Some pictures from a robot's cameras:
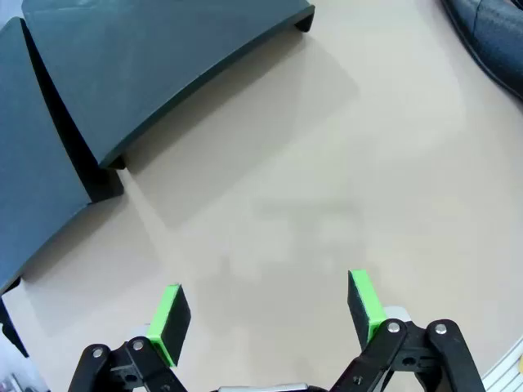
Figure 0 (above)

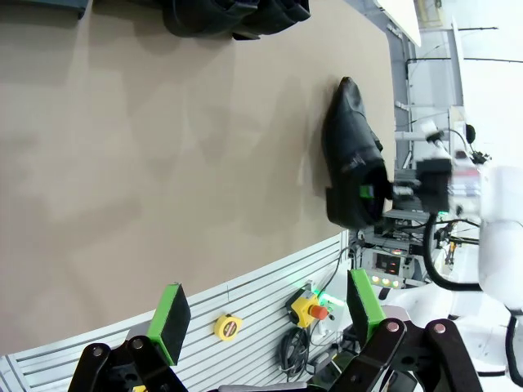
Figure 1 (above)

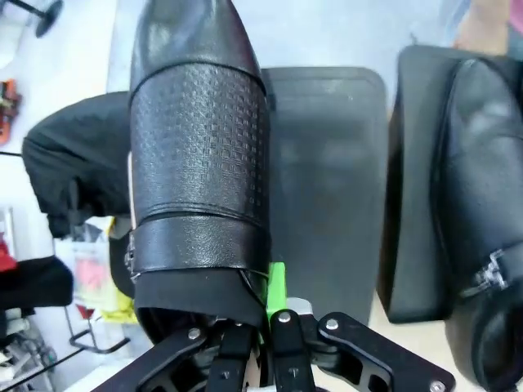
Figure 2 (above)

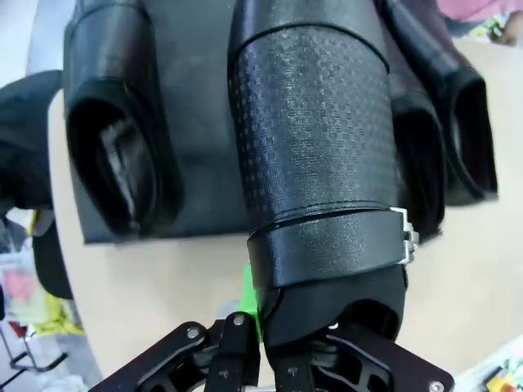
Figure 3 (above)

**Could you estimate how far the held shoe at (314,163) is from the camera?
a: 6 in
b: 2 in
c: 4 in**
c

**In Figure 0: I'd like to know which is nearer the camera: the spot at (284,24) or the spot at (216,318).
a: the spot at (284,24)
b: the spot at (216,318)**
a

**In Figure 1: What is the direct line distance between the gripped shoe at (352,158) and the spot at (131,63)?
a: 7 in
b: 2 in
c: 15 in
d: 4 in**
c

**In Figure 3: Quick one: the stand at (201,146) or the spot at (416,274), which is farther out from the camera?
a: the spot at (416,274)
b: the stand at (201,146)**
a

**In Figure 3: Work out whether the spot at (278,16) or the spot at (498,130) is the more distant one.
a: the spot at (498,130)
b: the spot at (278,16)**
a

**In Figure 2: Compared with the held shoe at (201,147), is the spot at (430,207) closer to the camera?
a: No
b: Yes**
a

